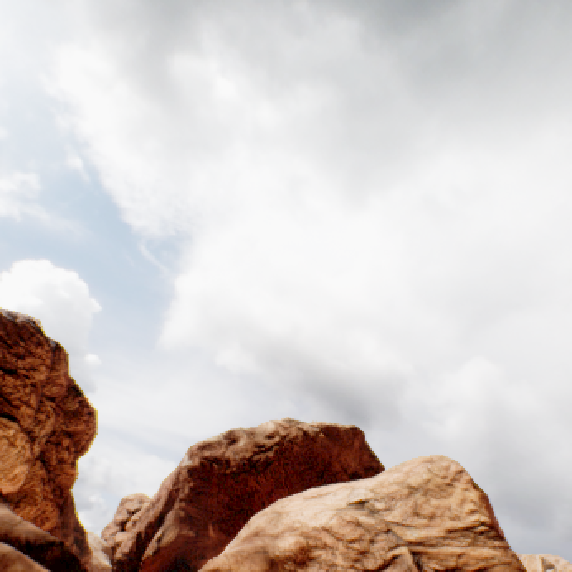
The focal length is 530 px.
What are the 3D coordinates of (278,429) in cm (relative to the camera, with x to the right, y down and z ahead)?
(-80, 1615, 5632)

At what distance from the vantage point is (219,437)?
181 feet

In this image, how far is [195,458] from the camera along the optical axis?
51696 mm

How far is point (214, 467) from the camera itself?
50.8m

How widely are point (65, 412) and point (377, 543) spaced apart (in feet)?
67.4

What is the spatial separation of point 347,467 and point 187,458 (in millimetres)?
17807

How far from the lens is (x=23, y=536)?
22.1 ft

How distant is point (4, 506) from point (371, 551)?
25530 millimetres

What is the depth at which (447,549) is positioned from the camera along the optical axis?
98.3 ft

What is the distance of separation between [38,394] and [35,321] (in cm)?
454

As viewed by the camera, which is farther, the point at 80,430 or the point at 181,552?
the point at 181,552

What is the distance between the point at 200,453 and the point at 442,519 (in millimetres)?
27322

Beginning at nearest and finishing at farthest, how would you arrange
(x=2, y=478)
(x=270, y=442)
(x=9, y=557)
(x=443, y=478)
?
(x=9, y=557) → (x=2, y=478) → (x=443, y=478) → (x=270, y=442)

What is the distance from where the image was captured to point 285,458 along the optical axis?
174 ft

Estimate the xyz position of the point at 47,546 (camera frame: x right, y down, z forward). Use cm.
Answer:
(-323, 357, 678)

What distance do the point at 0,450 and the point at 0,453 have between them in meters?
0.16

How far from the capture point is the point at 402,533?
30.8m

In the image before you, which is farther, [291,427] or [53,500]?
[291,427]

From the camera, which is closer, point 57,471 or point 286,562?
point 286,562

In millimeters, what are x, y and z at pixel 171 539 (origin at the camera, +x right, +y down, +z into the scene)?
(-10476, 23510, 45783)

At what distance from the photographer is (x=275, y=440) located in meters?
55.2

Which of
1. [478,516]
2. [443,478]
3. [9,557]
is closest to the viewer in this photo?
[9,557]

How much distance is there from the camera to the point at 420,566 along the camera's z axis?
2783 centimetres
